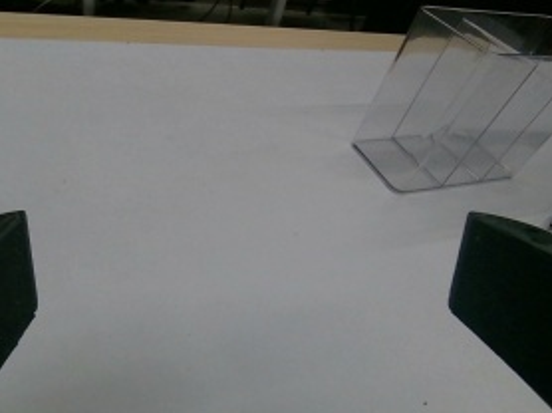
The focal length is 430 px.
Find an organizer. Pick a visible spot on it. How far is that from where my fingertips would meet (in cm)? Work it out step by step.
Where the fingertips would meet: pixel (253, 230), depth ≈ 11.2 cm
Organizer: pixel (469, 104), depth ≈ 26.1 cm
Ahead = object depth − fingertip depth = 26.1 − 11.2 = 14.9 cm
Right of the fingertips ≈ 14.6 cm
Down from the fingertips ≈ -7.4 cm
Total distance = √(ahead² + right² + down²) = √(14.9² + 14.6² + (-7.4)²) = 22.1 cm
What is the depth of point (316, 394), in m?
0.190
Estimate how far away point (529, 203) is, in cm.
32.6
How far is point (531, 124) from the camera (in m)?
0.299
